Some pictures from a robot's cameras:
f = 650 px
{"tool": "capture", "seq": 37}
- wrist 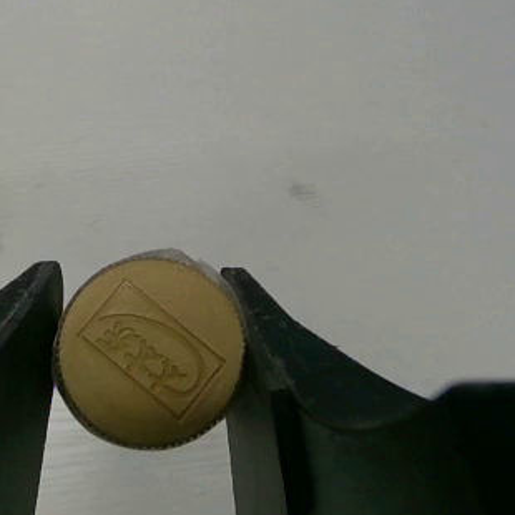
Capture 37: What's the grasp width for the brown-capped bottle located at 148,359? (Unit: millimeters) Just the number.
30
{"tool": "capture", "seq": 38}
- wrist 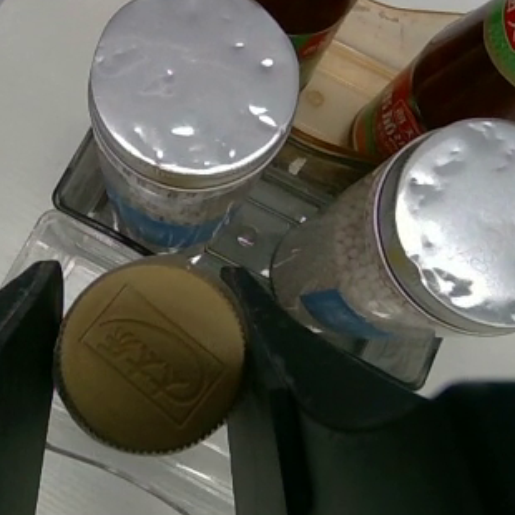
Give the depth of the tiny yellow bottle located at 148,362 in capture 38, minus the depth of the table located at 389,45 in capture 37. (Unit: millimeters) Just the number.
-359
